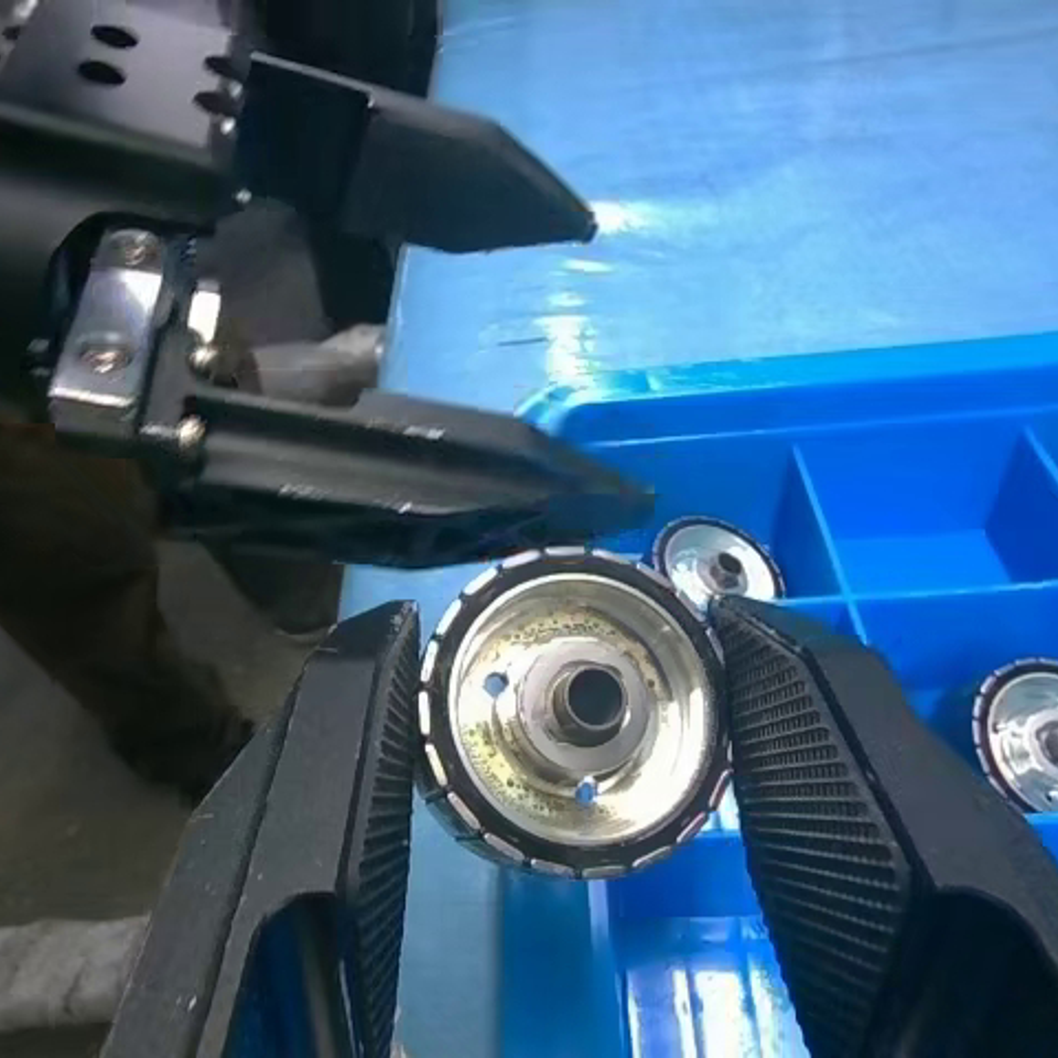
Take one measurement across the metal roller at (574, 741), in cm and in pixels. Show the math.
Actual size ≈ 3.6 cm
Edges: (574, 549), (574, 876)
Apparent size = 876 - 549 = 327 px
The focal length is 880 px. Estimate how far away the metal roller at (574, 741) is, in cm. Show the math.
Distance = focal length × actual size / apparent size = 880 × 3.6 / 327 = 9.7 cm
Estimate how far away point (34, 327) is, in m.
0.117
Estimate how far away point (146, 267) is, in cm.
11.9
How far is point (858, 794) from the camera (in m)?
0.067
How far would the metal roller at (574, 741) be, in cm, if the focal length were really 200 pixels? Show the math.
Distance = focal length × actual size / apparent size = 200 × 3.6 / 327 = 2.2 cm
